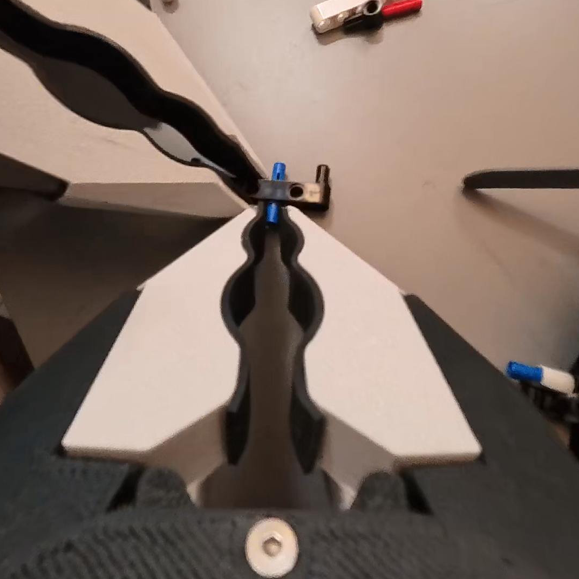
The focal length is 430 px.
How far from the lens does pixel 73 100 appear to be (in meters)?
0.143

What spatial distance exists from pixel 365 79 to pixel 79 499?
0.530 feet

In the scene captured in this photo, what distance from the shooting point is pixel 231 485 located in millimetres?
143

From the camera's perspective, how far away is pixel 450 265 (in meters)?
0.148

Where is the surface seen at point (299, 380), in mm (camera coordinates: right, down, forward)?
(1, 15, 77)

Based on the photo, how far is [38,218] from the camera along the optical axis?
16.6cm

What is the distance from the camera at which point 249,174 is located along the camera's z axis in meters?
0.149

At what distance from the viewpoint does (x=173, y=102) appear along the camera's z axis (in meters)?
0.126

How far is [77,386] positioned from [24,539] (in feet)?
0.076

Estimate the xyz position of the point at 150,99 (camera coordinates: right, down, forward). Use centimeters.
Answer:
(-4.2, -5.8, 12.5)

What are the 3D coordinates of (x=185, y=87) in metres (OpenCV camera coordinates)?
(-0.032, -0.063, 0.126)

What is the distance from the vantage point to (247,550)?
0.174ft

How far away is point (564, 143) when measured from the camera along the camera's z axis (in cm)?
15.1

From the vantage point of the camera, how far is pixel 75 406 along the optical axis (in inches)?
2.80
